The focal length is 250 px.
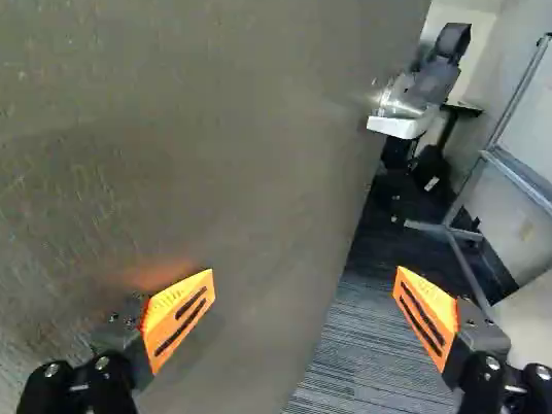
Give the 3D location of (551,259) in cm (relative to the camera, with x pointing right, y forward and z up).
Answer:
(134.4, 105.0, -25.2)

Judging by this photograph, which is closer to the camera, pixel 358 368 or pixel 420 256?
pixel 358 368

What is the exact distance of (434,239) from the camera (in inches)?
65.23

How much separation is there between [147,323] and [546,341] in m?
1.445

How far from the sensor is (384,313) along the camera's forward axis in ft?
3.826

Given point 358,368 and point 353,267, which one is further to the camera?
point 353,267

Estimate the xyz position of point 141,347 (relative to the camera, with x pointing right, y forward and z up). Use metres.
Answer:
(-0.061, 0.115, -0.064)

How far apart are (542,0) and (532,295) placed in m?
1.951

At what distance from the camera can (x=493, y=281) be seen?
135.8cm

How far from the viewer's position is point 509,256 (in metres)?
1.325

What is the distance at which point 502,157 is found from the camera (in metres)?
1.206

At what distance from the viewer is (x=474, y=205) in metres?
1.780

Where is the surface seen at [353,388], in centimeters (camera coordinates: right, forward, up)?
(30.0, 89.3, -70.5)

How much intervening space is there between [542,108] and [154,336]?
1606 mm

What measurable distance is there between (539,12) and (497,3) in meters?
0.671

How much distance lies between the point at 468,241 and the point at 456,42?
128.1 cm

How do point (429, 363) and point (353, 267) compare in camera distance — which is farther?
point (353, 267)

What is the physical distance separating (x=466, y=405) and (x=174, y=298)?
0.146 metres

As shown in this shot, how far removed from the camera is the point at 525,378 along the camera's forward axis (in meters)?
0.087

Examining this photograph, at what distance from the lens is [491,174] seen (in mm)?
1643

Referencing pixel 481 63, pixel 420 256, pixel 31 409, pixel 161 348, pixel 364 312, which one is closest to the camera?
pixel 31 409

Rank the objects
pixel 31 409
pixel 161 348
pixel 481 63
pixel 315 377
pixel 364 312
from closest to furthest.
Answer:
pixel 31 409 < pixel 161 348 < pixel 315 377 < pixel 364 312 < pixel 481 63

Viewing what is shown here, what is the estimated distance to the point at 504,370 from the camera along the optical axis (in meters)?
0.090
